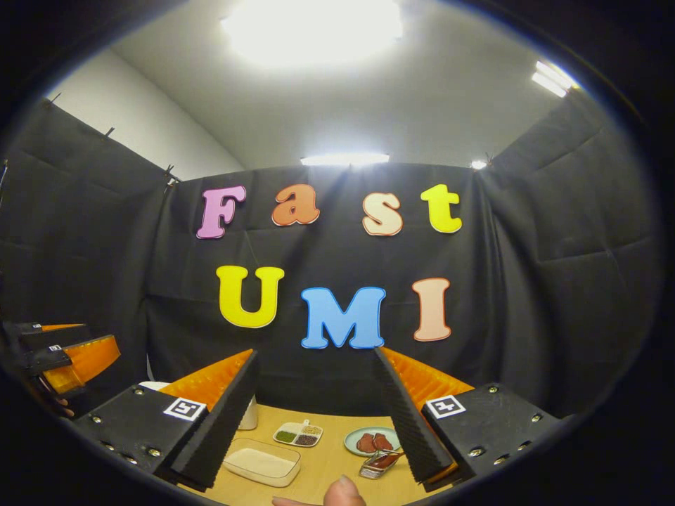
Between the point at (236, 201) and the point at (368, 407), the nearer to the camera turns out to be the point at (368, 407).
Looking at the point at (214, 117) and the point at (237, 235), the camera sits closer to the point at (237, 235).
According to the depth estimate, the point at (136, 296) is 0.767 m from the camera.
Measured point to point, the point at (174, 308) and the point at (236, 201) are 0.681 m apart.
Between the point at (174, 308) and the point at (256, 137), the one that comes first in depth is the point at (174, 308).
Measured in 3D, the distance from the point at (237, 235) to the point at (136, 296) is 0.662 m.
